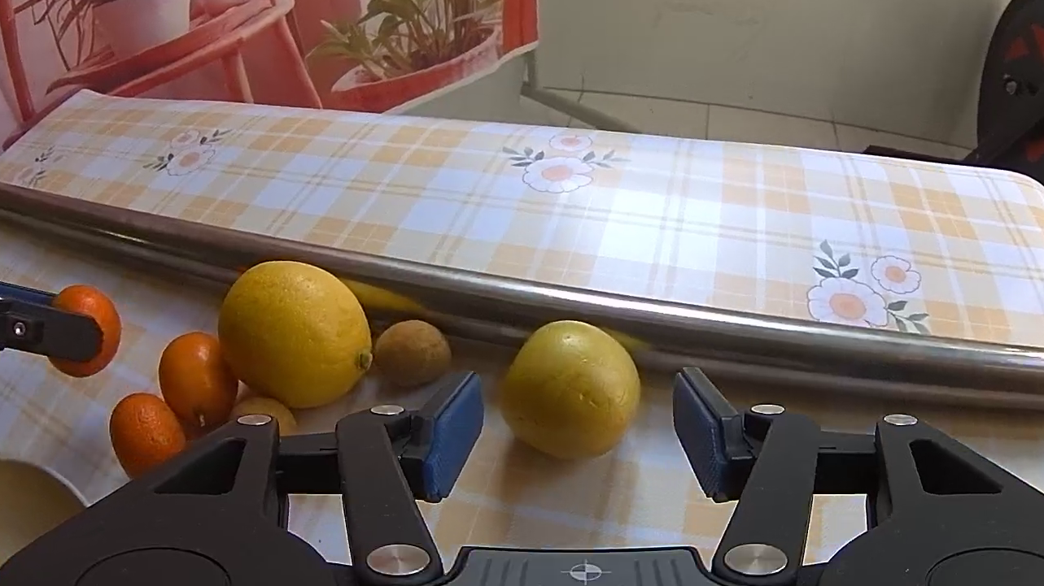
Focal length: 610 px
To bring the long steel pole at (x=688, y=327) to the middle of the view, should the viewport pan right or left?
right
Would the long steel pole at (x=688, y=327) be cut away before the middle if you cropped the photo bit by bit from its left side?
no
